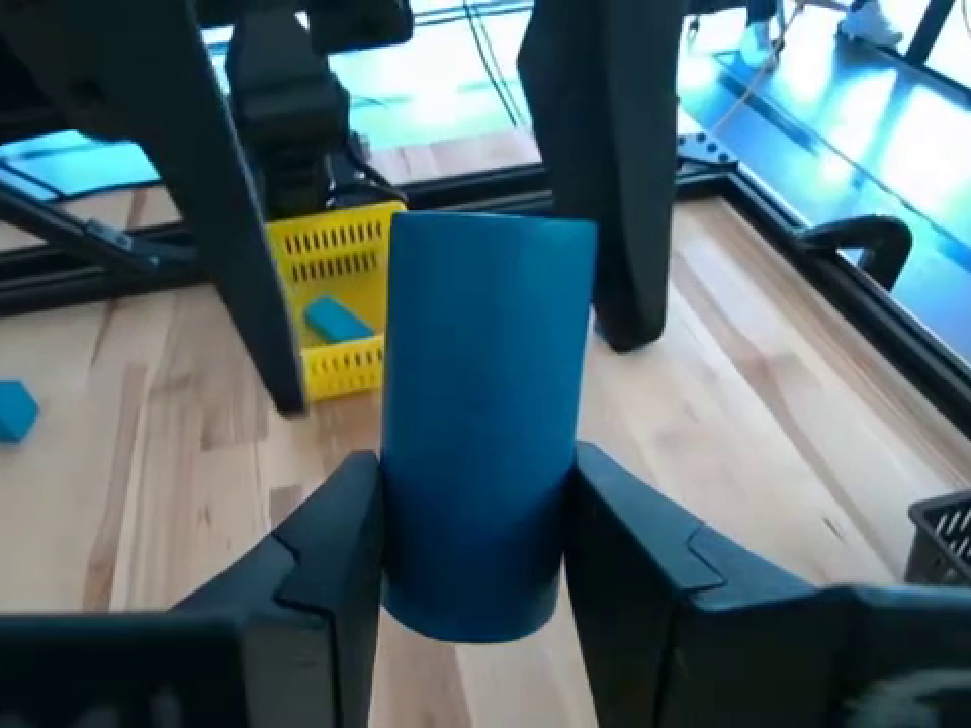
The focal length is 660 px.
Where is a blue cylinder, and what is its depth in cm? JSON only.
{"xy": [492, 271], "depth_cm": 8.6}
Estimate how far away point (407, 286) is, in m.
0.092
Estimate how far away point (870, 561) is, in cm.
33.4
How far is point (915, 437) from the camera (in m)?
0.385
